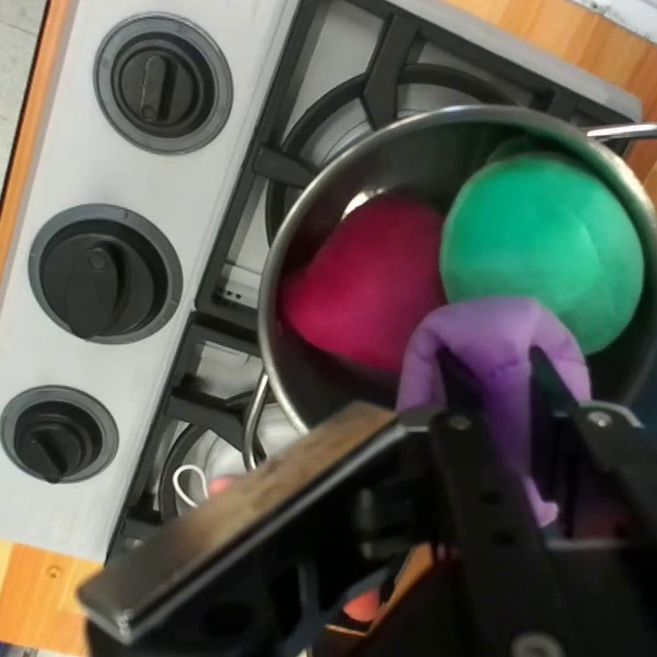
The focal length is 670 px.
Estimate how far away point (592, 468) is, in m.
0.113
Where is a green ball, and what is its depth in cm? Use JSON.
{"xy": [542, 243], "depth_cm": 17.1}
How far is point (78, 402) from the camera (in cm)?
27.5
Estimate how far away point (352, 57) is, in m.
0.238
